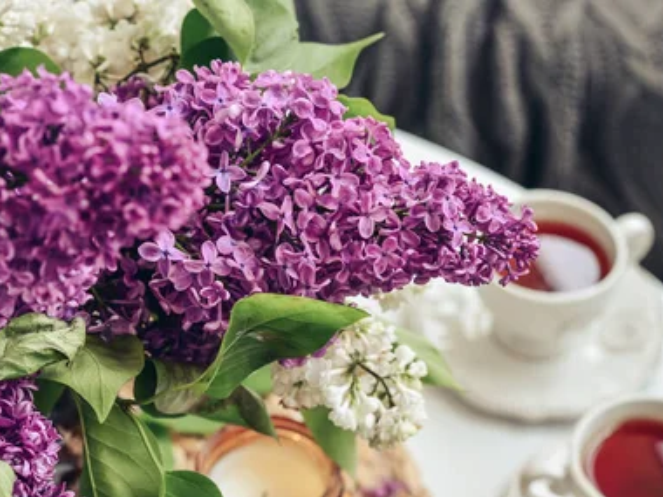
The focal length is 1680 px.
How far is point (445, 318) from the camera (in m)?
1.033
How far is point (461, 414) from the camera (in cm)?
100.7
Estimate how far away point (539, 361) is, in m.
1.019
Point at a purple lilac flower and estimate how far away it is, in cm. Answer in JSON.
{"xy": [306, 211], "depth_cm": 60.6}
